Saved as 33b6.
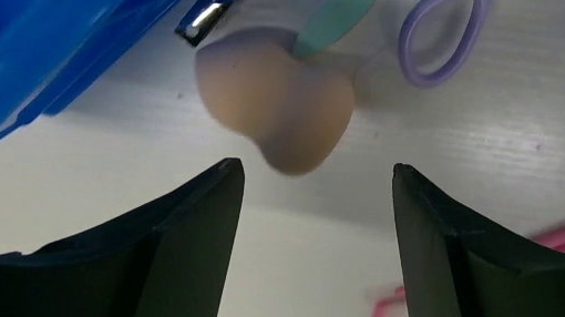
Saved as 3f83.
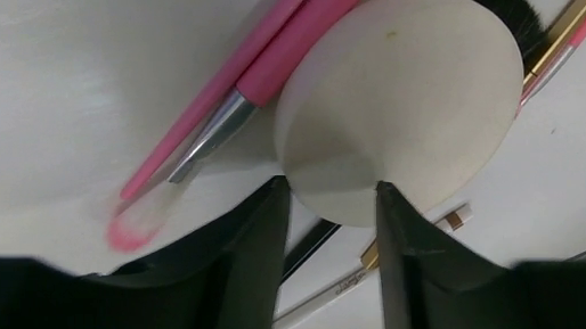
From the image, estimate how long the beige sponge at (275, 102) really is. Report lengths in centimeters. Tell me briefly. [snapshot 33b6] Best guess, 5.7 cm.
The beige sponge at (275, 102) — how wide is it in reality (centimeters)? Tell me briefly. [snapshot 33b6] 3.3 cm wide.
